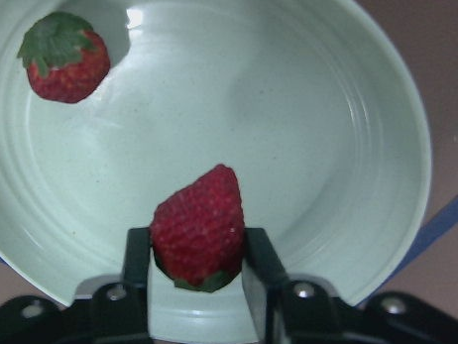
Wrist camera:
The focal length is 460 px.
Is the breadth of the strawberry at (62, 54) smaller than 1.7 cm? Nope.
